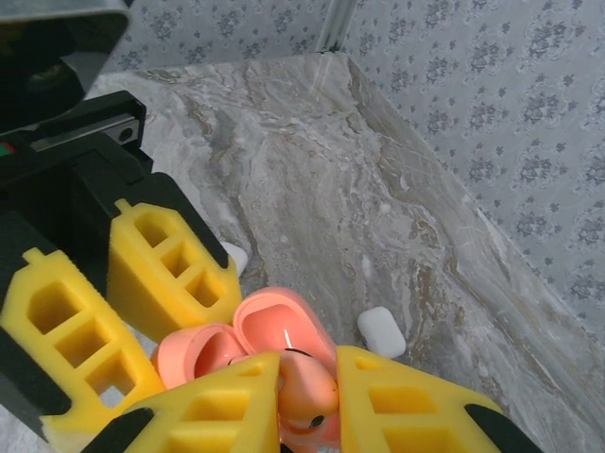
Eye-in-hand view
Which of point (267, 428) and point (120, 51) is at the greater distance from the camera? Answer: Point (120, 51).
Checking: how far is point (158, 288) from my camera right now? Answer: Approximately 10.8 centimetres.
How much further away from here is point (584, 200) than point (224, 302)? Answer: Approximately 38.2 centimetres.
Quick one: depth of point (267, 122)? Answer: Approximately 58.6 centimetres.
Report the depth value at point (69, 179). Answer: Approximately 11.7 centimetres.
